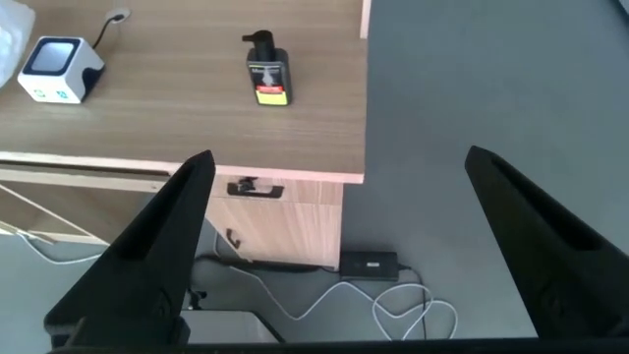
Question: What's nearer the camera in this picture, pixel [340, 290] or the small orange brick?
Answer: Not in view.

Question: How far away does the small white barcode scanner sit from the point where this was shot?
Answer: About 57.9 cm.

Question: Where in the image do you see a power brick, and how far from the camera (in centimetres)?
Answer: [370, 265], 111.5 cm

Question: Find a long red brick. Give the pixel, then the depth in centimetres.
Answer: Long red brick not found.

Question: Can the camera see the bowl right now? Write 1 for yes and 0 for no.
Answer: 0

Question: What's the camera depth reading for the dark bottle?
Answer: About 51.6 cm.

